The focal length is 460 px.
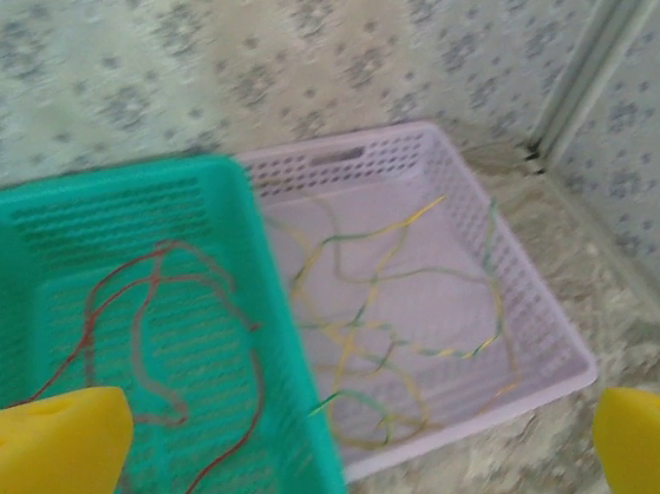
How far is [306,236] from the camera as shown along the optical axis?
541mm

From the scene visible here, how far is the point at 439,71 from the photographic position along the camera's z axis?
0.514 metres

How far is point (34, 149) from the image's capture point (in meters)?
0.416

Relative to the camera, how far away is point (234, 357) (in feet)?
1.489

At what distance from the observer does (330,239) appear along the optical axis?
21.24 inches

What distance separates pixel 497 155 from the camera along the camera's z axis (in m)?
0.650

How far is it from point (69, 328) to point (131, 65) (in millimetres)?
258

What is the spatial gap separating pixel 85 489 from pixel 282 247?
44.9 centimetres

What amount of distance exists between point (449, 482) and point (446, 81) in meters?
0.423

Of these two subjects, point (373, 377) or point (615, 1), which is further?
point (615, 1)

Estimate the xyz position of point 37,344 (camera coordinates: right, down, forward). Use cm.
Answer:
(-27.4, 9.2, 44.6)

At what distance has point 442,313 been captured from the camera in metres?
0.496

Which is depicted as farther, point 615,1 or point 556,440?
point 615,1

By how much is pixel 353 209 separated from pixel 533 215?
0.236 m

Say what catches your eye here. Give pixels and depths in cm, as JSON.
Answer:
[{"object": "lilac basket", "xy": [478, 422], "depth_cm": 35.4}, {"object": "teal basket", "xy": [243, 215], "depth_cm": 43.8}]

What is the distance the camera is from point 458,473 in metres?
0.409

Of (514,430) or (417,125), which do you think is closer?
(514,430)

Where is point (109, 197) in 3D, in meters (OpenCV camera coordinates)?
(-0.211, -0.048, 0.453)
